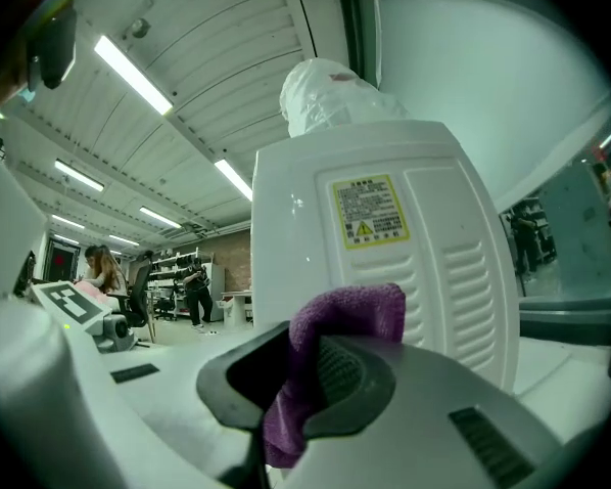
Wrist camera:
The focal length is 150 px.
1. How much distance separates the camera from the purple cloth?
Its depth is about 0.083 m.
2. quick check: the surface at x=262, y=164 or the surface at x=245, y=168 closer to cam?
The nearer one is the surface at x=262, y=164.
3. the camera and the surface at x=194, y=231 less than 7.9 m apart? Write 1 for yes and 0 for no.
1
